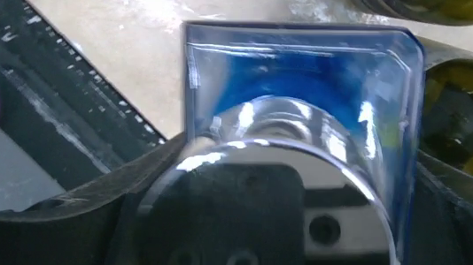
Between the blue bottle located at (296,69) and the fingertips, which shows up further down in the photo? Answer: In the photo, the fingertips appear further down.
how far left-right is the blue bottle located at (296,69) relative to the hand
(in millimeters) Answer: 4 mm to the right, roughly.
